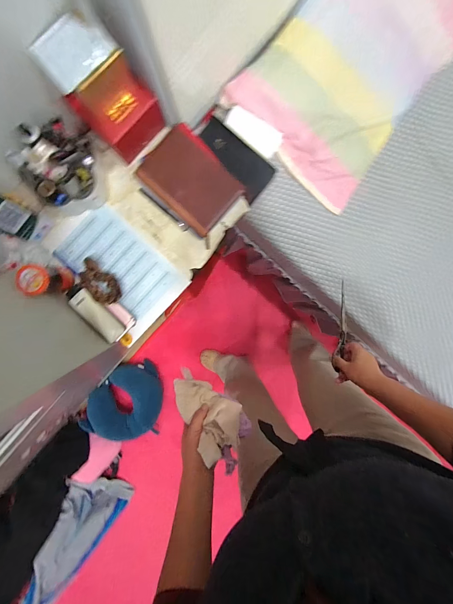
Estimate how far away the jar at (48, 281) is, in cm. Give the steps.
Edge pixels: (15, 280), (75, 280)
Actual span ≈ 13.0 cm
Apparent span = 75 − 15 = 60 px
Focal length ≈ 280 px
Depth = focal length × actual span / apparent span = 280 × 13.0 / 60 = 60.7 cm
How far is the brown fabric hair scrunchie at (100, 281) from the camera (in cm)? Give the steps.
Edge pixels: (80, 272), (118, 301)
Actual span ≈ 11.1 cm
Apparent span = √((118 − 80)² + (301 − 272)²) = 48 px
Depth = focal length × actual span / apparent span = 280 × 11.1 / 48 = 64.8 cm
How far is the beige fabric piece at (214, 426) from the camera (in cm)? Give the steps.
Edge pixels: (184, 371), (233, 470)
Actual span ≈ 22.5 cm
Apparent span = √((233 − 184)² + (470 − 371)²) = 110 px
Depth = focal length × actual span / apparent span = 280 × 22.5 / 110 = 57.3 cm
